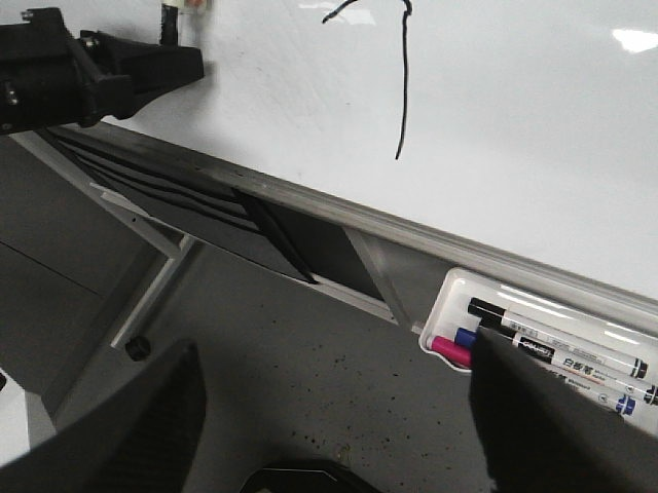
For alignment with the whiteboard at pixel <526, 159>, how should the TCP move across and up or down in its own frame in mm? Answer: 111 mm right and 11 mm up
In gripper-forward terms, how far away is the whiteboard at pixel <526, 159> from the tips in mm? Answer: About 181 mm
